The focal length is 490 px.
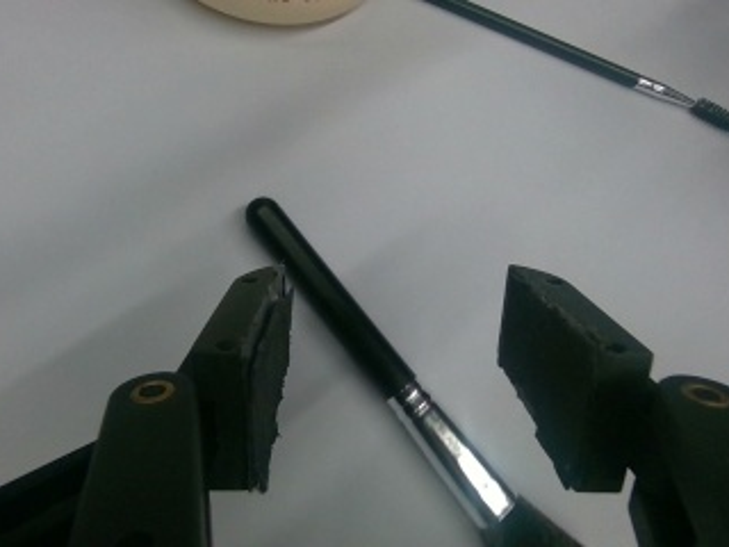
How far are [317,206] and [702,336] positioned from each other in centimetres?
15.0

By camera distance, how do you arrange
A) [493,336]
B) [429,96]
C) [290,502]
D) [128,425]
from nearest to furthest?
1. [128,425]
2. [290,502]
3. [493,336]
4. [429,96]

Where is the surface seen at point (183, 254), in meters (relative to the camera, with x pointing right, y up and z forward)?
(-0.056, 0.006, 0.151)

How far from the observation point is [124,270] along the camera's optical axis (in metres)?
0.15

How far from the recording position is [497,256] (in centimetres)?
17.6

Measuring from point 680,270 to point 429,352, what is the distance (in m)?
0.11

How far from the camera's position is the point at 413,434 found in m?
0.15

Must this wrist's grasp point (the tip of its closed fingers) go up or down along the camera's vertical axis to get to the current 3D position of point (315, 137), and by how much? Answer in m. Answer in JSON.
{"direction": "up", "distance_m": 0.054}

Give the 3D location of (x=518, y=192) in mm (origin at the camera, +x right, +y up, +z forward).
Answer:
(57, 30, 186)

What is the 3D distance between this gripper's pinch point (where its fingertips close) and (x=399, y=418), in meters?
0.05

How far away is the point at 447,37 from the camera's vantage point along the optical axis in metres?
0.20

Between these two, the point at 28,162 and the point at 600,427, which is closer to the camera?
the point at 600,427

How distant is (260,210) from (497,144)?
0.315 ft

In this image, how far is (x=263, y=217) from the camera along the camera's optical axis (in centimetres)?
15.3

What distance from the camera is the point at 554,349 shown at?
84 mm

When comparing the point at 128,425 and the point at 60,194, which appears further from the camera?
the point at 60,194

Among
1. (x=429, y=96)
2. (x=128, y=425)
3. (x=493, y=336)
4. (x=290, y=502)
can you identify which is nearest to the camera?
(x=128, y=425)

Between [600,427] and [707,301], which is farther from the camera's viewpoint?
[707,301]

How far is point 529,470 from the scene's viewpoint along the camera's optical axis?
0.15 metres

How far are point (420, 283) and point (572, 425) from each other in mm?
92

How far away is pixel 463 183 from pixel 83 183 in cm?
12.8

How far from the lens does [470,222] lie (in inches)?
6.98

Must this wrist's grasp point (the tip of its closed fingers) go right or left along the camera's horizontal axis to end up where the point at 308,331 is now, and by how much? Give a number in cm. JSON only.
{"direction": "left", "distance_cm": 2.5}

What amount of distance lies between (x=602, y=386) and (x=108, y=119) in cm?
16.2

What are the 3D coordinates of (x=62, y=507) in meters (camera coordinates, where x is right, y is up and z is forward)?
(-0.038, -0.029, 0.060)

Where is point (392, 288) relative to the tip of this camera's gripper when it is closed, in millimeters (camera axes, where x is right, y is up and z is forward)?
(2, 2, 50)

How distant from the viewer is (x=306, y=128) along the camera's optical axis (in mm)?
174
